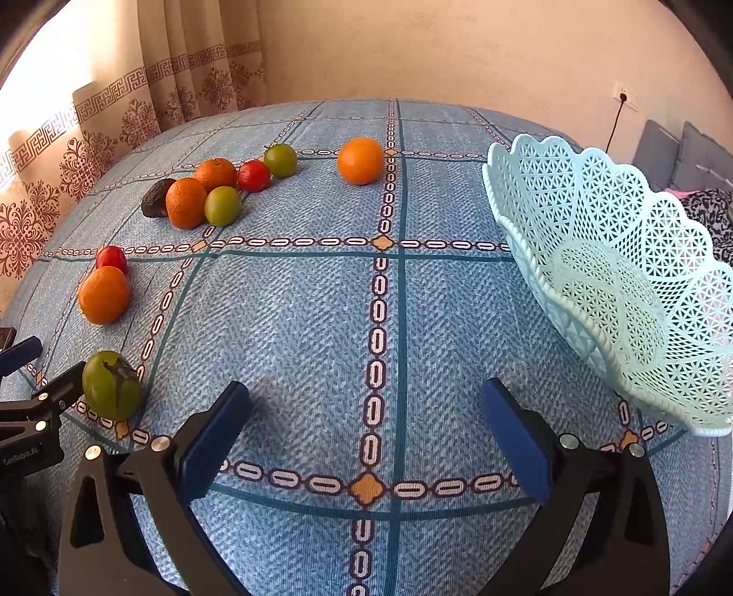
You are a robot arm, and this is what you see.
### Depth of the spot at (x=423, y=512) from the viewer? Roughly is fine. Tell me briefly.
Its depth is about 82 mm.

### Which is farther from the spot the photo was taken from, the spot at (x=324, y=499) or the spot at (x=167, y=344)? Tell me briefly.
That would be the spot at (x=167, y=344).

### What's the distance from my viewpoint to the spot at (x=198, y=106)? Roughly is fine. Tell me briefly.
The camera is 523 mm from the spot at (x=198, y=106).

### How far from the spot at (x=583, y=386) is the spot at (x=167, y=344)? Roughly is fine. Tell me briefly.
I get 218 mm.

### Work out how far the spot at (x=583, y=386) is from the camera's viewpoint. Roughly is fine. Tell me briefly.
Roughly 103 mm from the viewpoint.

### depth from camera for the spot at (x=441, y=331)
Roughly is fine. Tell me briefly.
It's roughly 130 mm from the lens.

